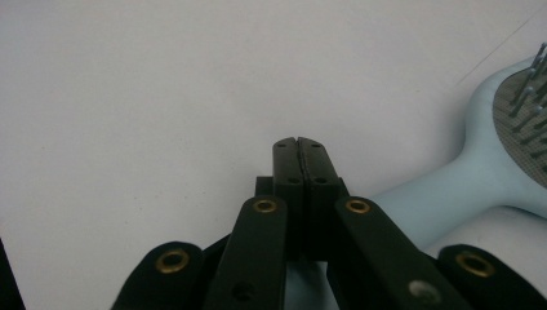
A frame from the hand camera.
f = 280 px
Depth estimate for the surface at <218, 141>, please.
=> Close to 13.5 centimetres.
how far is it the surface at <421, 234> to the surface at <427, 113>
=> Around 7.5 centimetres, point to point.
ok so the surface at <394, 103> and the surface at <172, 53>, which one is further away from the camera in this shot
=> Farther: the surface at <172, 53>
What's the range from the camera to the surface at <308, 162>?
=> That's 8.8 centimetres.
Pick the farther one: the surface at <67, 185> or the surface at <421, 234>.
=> The surface at <67, 185>, it's more distant.
